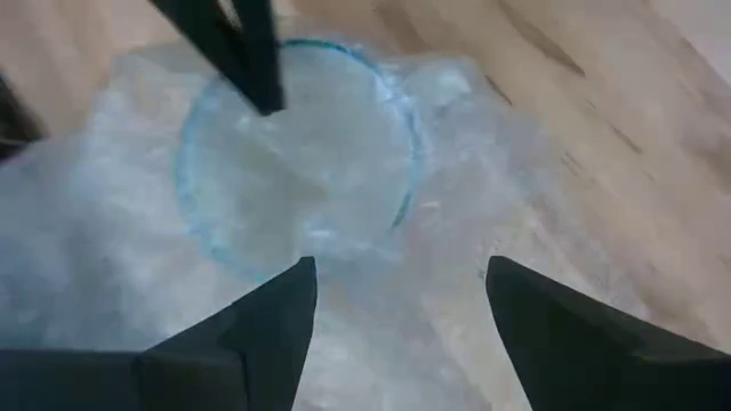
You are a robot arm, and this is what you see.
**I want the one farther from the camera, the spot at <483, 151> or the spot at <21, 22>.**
the spot at <21, 22>

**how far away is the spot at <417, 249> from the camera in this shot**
roughly 22.4 cm

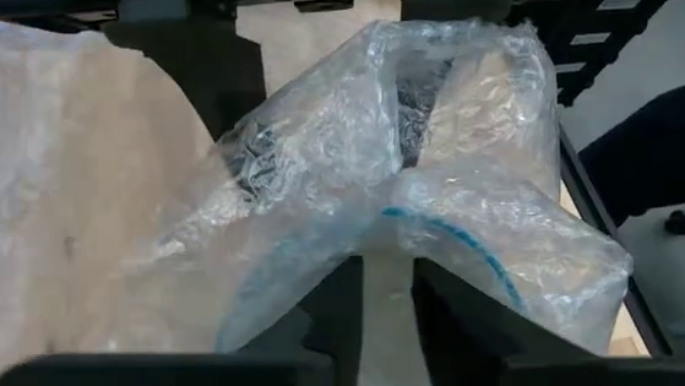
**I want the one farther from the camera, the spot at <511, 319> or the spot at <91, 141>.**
the spot at <91, 141>

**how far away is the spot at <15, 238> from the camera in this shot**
roughly 21.2 cm

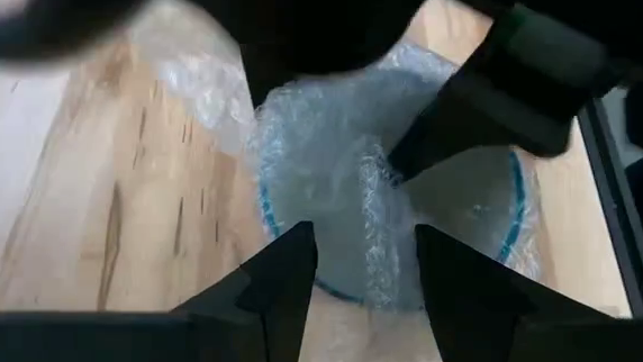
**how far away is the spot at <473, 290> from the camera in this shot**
roughly 7.0 cm

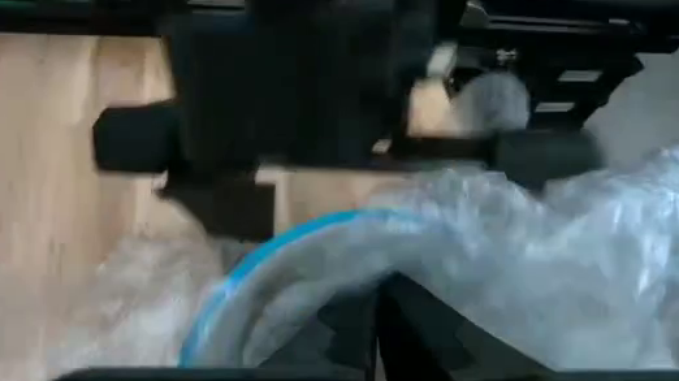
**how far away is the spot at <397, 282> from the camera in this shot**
roughly 9.1 cm

